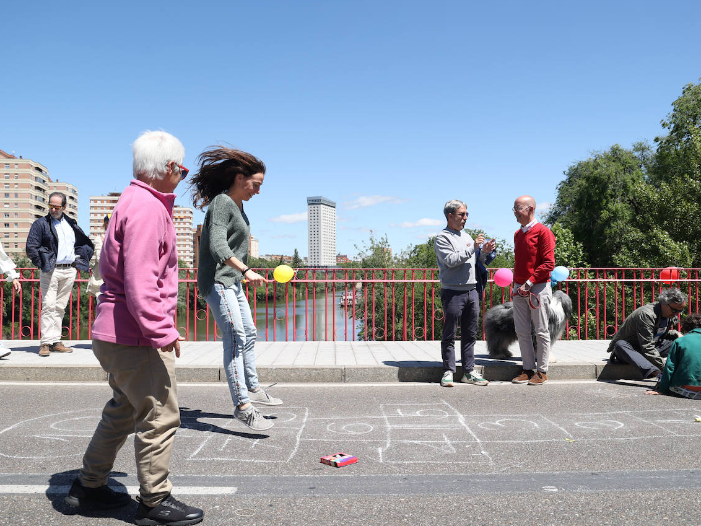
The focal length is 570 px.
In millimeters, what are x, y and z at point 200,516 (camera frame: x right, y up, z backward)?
(-730, -1236, -2761)

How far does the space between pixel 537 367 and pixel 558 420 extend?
5.68 feet

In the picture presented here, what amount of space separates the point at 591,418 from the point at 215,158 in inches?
153

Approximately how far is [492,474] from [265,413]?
2.16m

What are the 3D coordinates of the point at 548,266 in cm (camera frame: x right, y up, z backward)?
(218, -4, -628)

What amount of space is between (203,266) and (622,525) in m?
3.28

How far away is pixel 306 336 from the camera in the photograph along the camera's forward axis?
9243 mm

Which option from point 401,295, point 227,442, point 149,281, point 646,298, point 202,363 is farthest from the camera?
point 401,295

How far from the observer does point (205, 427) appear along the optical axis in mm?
4547

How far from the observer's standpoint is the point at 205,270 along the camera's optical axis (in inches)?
177

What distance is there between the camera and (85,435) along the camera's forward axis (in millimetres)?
4247

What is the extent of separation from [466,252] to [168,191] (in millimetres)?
3916

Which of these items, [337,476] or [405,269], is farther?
[405,269]

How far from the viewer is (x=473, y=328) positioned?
6.40 metres

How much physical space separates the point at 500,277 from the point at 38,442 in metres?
5.72

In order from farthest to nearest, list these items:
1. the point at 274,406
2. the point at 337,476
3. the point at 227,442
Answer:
the point at 274,406
the point at 227,442
the point at 337,476

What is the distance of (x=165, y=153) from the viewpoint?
9.52 feet

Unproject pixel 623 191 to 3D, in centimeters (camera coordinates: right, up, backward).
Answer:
(1933, 504, -4065)

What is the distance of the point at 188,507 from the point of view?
9.06ft

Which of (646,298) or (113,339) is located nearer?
(113,339)

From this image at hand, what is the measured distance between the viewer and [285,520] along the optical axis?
2784 mm

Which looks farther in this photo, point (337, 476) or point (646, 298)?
point (646, 298)

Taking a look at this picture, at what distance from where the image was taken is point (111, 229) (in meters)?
2.68
